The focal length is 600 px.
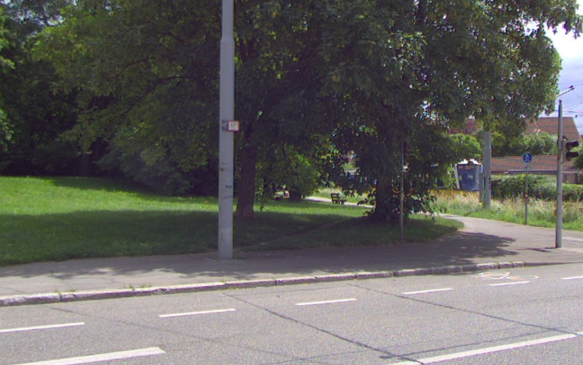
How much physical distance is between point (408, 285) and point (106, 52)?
9095 mm

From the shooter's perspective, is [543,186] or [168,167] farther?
[543,186]

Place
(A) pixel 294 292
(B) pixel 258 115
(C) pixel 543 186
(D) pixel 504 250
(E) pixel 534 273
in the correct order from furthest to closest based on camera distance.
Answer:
(C) pixel 543 186, (B) pixel 258 115, (D) pixel 504 250, (E) pixel 534 273, (A) pixel 294 292

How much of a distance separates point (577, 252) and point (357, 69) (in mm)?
7440

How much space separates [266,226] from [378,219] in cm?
448

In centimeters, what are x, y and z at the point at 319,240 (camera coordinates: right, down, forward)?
(67, 138, 1483)

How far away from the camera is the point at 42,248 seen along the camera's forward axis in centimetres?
1141

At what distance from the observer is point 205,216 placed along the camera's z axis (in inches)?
715

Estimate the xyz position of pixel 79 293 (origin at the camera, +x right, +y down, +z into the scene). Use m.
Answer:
(-2.98, 1.49, 8.25)

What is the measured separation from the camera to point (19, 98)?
36.3m

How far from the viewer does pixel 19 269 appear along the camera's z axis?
9813mm

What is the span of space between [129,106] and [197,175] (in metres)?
16.3

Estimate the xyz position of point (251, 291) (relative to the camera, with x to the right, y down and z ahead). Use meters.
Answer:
(-0.61, 1.56, 8.87)

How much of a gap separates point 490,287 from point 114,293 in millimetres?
5805

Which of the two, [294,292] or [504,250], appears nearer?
[294,292]

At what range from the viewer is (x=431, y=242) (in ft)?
50.9

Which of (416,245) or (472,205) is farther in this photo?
(472,205)

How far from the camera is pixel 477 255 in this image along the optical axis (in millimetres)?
13162

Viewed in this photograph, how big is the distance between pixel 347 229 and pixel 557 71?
9.39m

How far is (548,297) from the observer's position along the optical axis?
873cm

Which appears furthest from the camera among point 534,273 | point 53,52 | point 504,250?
point 53,52

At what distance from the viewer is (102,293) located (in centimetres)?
853

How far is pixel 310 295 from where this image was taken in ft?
28.8
